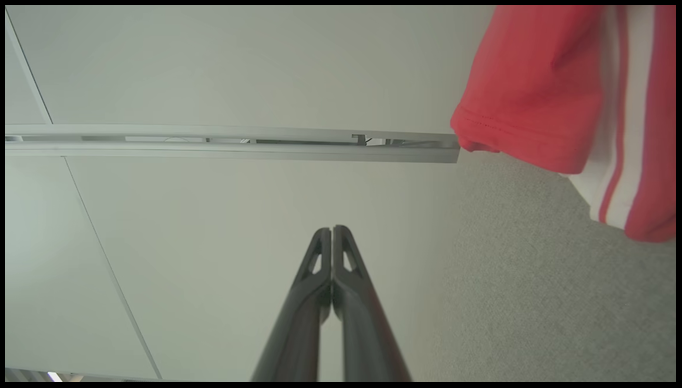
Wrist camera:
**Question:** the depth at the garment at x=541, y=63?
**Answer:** Around 13.9 centimeters.

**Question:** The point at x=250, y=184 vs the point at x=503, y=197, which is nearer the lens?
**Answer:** The point at x=503, y=197.

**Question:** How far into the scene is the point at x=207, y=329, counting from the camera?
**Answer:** Around 105.8 centimeters.

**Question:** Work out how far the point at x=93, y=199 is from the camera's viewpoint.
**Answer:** Around 84.4 centimeters.

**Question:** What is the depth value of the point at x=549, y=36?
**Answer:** Around 13.4 centimeters.

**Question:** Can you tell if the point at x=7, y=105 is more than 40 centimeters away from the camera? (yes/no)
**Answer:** Yes.

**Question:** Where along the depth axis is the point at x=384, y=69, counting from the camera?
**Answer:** Around 64.9 centimeters.

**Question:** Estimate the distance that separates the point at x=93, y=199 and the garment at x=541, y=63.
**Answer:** Around 110.8 centimeters.

